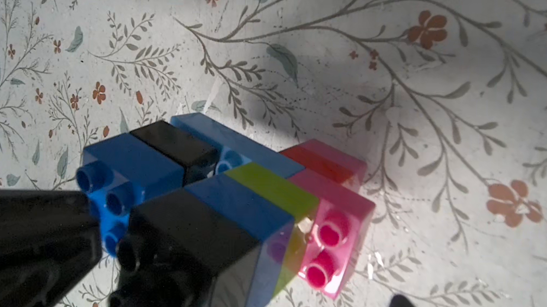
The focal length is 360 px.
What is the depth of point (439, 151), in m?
0.163
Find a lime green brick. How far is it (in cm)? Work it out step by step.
Position in the image: (283, 193)
Edge pixels: (241, 165), (313, 214)
Apparent size = √((313 − 241)² + (214 − 165)²) = 87 px
Actual size ≈ 3.0 cm
Depth = focal length × actual size ÷ apparent size = 360 × 3.0 ÷ 87 = 12.4 cm
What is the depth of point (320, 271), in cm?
13.1
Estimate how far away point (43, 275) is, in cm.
9.3
